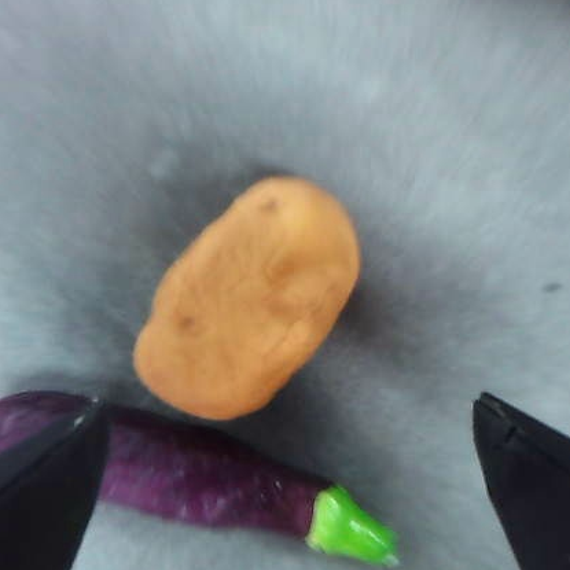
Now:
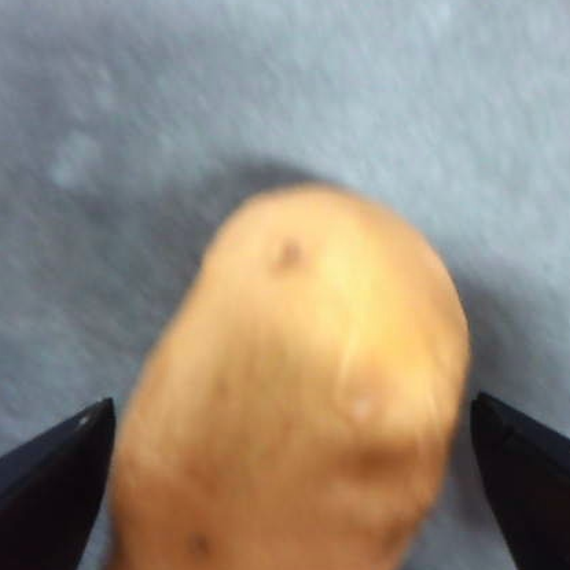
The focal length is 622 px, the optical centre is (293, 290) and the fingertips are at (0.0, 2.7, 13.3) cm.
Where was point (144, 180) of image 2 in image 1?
[201, 175]
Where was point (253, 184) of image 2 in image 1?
[262, 179]
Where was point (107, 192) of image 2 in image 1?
[179, 180]
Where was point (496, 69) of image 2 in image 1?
[402, 119]
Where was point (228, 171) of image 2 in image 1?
[248, 171]
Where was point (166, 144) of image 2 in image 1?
[216, 156]
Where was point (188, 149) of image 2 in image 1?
[228, 158]
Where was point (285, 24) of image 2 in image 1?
[287, 91]
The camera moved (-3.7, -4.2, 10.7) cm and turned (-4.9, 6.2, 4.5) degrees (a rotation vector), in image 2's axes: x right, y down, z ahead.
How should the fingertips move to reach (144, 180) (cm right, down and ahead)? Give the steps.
Same point in image 1: (201, 175)
Lens distortion: small
Without the rotation = (201, 175) rotated by (4.9, -6.2, -4.5) degrees = (117, 126)
Disparity in y = 126 − 180 = -54 px
Pixels from centre = 126 − 290 = -164 px
Depth = (focal length × move down − pixels from centre × move ahead) ÷ disparity = (622 × (-4.2) − (-164) × 10.7) ÷ (-54) = (-2612.4 − (-1754.8)) ÷ (-54) = -857.6 ÷ (-54) = 15.9 cm
Right of the camera = (x − centre x) × depth ÷ focal length = (144 − 293) × 15.9 ÷ 622 = -3.8 cm
Down from the camera = (y − centre y) × depth ÷ focal length = (180 − 290) × 15.9 ÷ 622 = -2.8 cm
From the fingertips = (right, down, depth) − fingertips = (-3.8, -2.8, 15.9) − (0.0, 2.7, 13.3) = (-3.8, -5.5, 2.6) cm
Between the fingers? no
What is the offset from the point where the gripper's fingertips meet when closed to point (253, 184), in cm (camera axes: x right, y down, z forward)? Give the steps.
Same point in image 1: (262, 179)
Lens distortion: small
Without the rotation = (262, 179) rotated by (4.9, -6.2, -4.5) degrees = (182, 127)
Disparity in x = 182 − 253 = -71 px
Pixels from centre = 182 − 293 = -111 px
Depth = (focal length × move right − pixels from centre × move ahead) ÷ disparity = (622 × (-3.7) − (-111) × 10.7) ÷ (-71) = (-2301.4 − (-1187.7)) ÷ (-71) = -1113.7 ÷ (-71) = 15.7 cm
Right of the camera = (x − centre x) × depth ÷ focal length = (253 − 293) × 15.7 ÷ 622 = -1.0 cm
Down from the camera = (y − centre y) × depth ÷ focal length = (184 − 290) × 15.7 ÷ 622 = -2.7 cm
From the fingertips = (right, down, depth) − fingertips = (-1.0, -2.7, 15.7) − (0.0, 2.7, 13.3) = (-1.0, -5.4, 2.4) cm
Between the fingers? no
